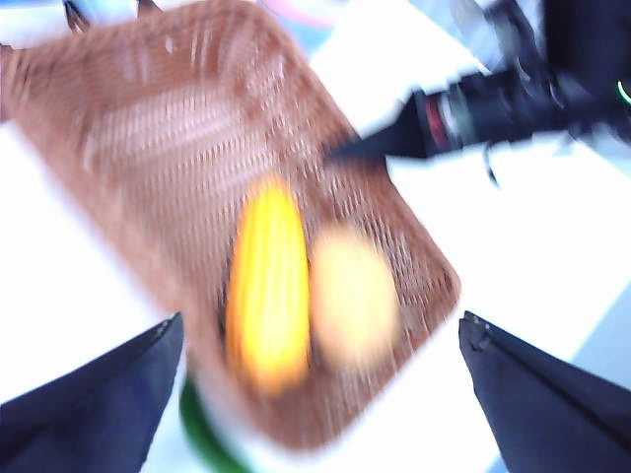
(1) remaining TCP advance to the tan potato at (353, 291)? A rough figure will do.
Solution: 164 mm.
(2) Determine if the tan potato at (353, 291) is positioned left of the end effector.
Solution: No.
